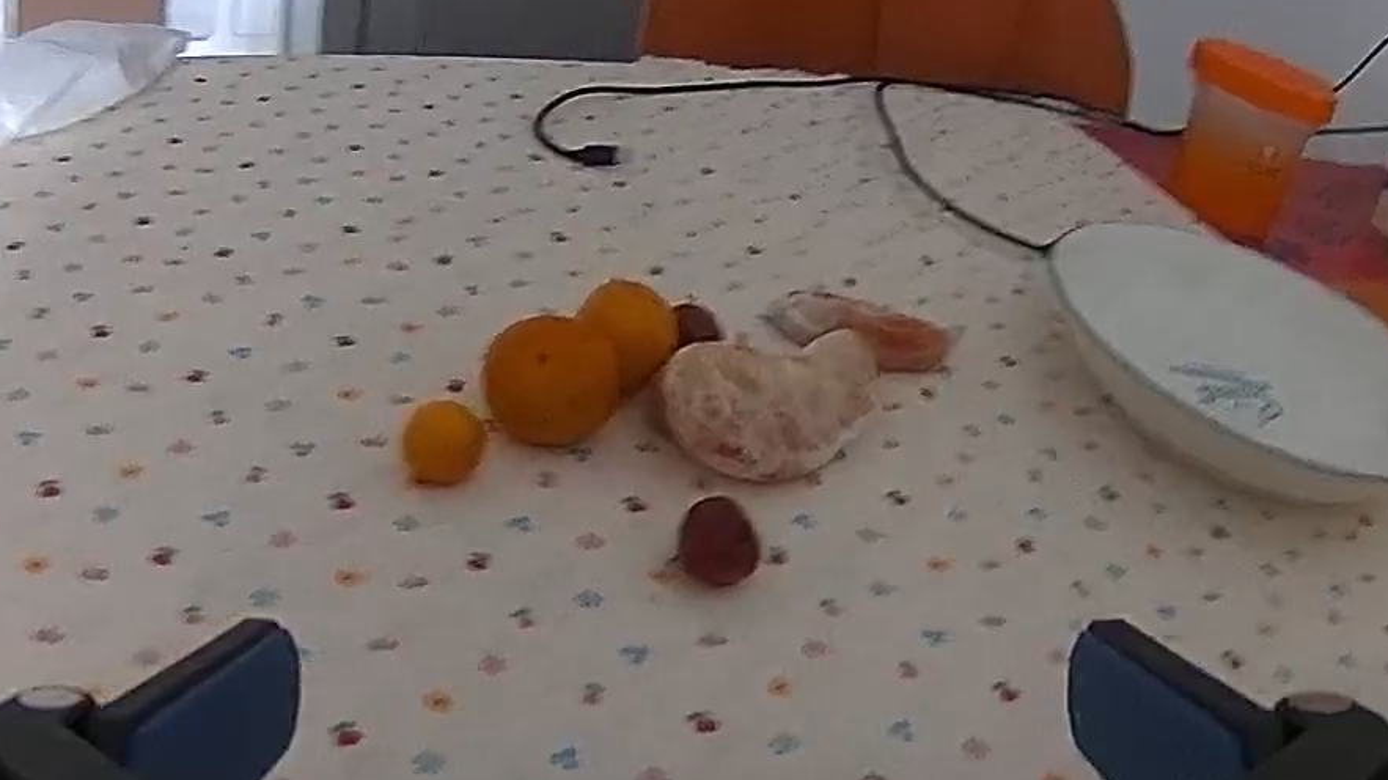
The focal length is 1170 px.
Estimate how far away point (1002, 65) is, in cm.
103.0
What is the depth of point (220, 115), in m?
0.554
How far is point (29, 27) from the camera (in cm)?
155.6
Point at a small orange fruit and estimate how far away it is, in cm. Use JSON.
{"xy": [550, 370], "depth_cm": 35.9}
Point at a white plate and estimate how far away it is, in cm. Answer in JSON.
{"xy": [1241, 362], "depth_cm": 51.3}
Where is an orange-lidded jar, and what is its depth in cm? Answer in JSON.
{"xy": [1258, 107], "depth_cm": 65.4}
